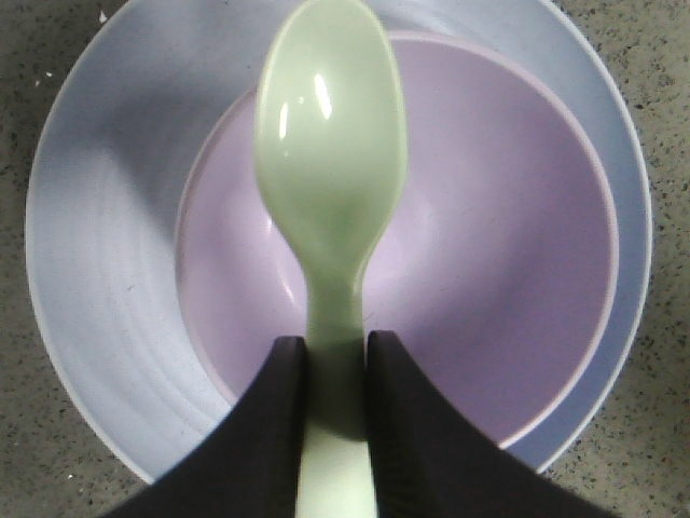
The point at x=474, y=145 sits nineteen centimetres from the camera.
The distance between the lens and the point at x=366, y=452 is eleven centimetres.
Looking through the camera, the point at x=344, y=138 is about eleven centimetres away.
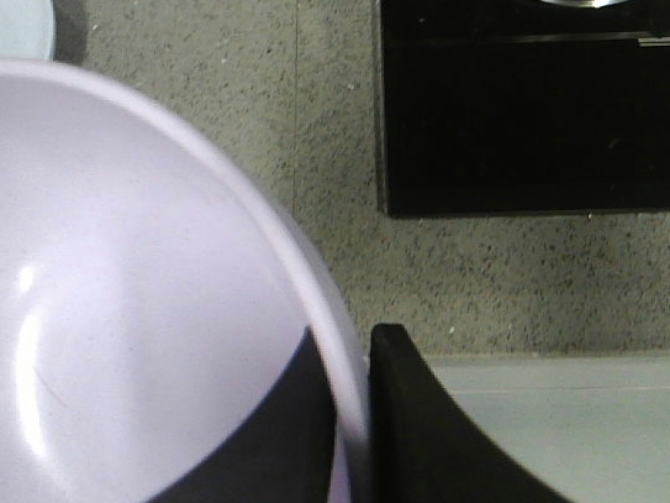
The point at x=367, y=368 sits ten centimetres from the camera.
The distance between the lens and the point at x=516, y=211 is thirty-six centimetres.
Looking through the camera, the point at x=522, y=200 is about thirty-seven centimetres away.
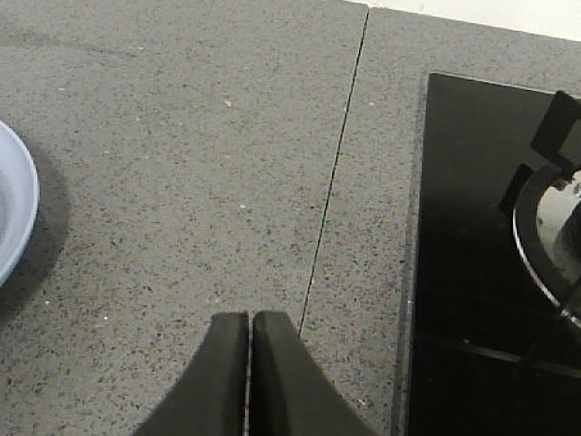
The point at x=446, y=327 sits thirty-six centimetres from the camera.
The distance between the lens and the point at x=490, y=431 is thirty-two centimetres.
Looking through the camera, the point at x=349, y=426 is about eight centimetres away.
